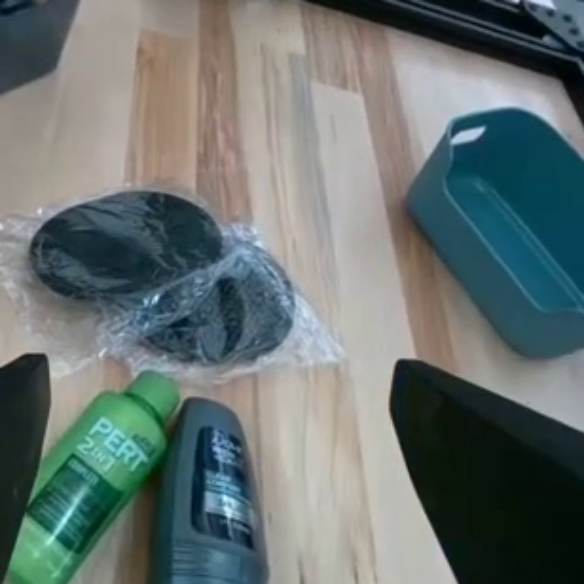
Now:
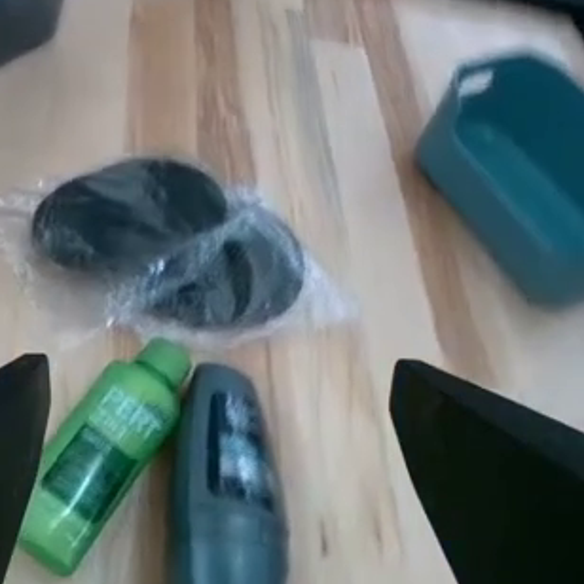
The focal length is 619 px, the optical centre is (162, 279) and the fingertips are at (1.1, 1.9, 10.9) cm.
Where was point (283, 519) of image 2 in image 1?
[263, 557]
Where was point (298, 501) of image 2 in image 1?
[279, 540]
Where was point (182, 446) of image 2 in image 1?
[168, 480]
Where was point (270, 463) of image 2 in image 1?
[253, 500]
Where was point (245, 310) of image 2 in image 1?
[235, 345]
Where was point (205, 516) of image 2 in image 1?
[187, 552]
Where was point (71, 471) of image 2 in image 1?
[55, 501]
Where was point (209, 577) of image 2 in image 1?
out of view
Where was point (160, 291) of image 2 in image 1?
[153, 323]
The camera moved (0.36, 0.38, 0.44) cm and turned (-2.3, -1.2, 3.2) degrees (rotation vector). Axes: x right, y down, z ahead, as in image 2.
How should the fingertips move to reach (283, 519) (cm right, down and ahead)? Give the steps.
In image 1: (263, 557)
Lens distortion: small
Corrected for the turn = (263, 557) rotated by (2.3, 1.2, -3.2) degrees = (289, 522)
Disparity in x = 289 - 283 = 6 px, too small to triangulate
Estimated depth: about 22.9 cm
Right of the camera = (x - centre x) * depth / focal length = (283 - 162) * 22.9 / 619 = 4.5 cm
Down from the camera = (y - centre y) * depth / focal length = (519 - 279) * 22.9 / 619 = 8.9 cm
Offset = (right, down, depth) - fingertips = (4.5, 8.9, 22.9) - (1.1, 1.9, 10.9) = (3.4, 7.0, 12.0) cm
Between the fingers? no
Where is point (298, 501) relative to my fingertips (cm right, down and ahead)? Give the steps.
In image 1: (279, 540)
Lens distortion: small
Corrected for the turn = (279, 540) rotated by (2.3, 1.2, -3.2) degrees = (304, 505)
Disparity in x = 304 - 298 = 6 px, too small to triangulate
Estimated depth: about 26.9 cm
Right of the camera = (x - centre x) * depth / focal length = (298 - 162) * 26.9 / 619 = 5.9 cm
Down from the camera = (y - centre y) * depth / focal length = (501 - 279) * 26.9 / 619 = 9.6 cm
Offset = (right, down, depth) - fingertips = (5.9, 9.6, 26.9) - (1.1, 1.9, 10.9) = (4.8, 7.7, 16.0) cm
Between the fingers? no
